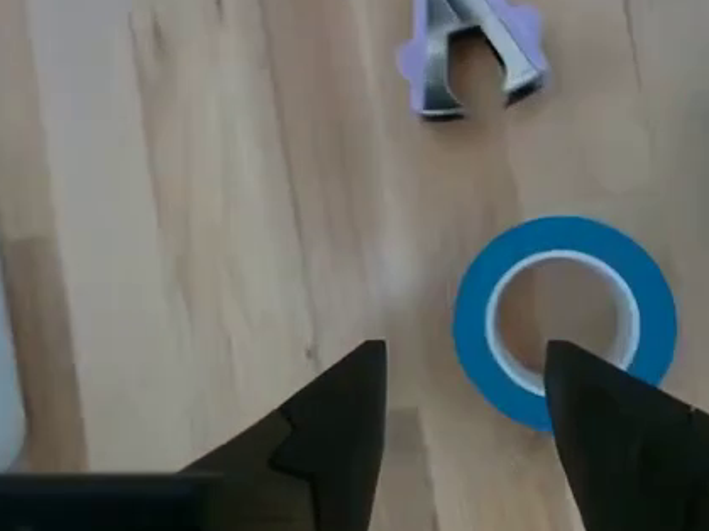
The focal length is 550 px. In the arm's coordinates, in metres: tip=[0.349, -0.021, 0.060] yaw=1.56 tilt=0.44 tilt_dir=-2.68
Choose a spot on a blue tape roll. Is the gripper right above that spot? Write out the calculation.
Blue tape roll: pixel (567, 317)
Going straight down, the gripper lands at: (491, 341)
Error right in the image ≈ 0.022 m
Error up in the image ≈ 0.006 m
Image right, in the arm's axes = (cos(yaw), sin(yaw)) = (cos(1.56), sin(1.56)) = (0.011, 1.000)
Image up, in the arm's axes = (-sin(yaw), cos(yaw)) = (-1.000, 0.011)
Move = error right × image right + error up × image up = 0.022 × (0.011, 1.000) + 0.006 × (-1.000, 0.011) = (-0.006, 0.022) m
Goal = tip + move = (0.349, -0.021) + (-0.006, 0.022) = (0.343, 0.001) m
Distance to move = √((-0.006)² + 0.022²) = 0.023 m
Lined up (within 0.02 m)? 0.023 ≥ 0.02, so no
